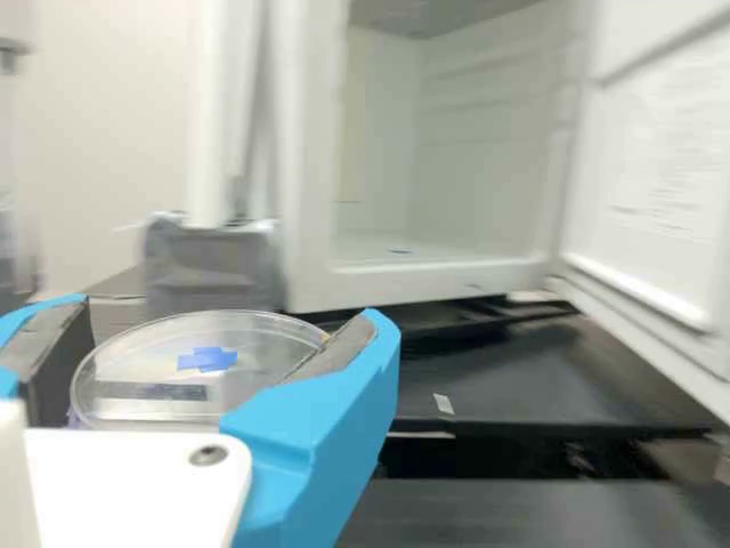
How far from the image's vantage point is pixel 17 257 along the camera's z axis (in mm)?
406

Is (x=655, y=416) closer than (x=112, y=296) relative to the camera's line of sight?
Yes

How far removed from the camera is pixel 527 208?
56.1cm

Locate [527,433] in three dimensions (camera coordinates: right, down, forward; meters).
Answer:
(0.103, 0.104, 0.325)

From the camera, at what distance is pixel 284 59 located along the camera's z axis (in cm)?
38.3

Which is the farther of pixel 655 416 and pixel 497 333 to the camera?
pixel 497 333

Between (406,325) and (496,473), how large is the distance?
14.7 centimetres

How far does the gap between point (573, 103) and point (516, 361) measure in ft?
0.914

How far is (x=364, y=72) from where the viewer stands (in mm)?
690

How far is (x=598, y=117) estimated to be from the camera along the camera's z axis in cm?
47.1

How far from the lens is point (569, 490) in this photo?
249mm

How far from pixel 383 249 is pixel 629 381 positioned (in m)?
0.267

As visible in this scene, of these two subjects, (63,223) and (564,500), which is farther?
(63,223)

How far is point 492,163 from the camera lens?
0.609 metres

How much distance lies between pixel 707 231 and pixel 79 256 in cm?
130.3

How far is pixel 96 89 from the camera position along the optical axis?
45.23 inches

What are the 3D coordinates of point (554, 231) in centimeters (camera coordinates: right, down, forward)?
(20.1, -4.6, 54.1)
